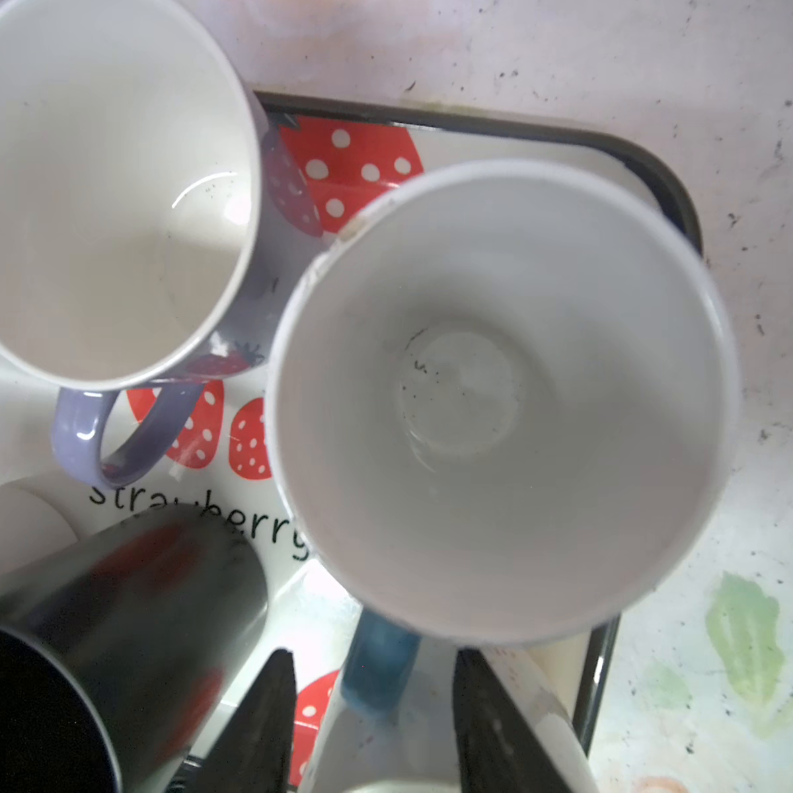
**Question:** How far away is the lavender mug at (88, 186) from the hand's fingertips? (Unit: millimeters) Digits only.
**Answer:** 162

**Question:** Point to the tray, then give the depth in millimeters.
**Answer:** (507, 133), 157 mm

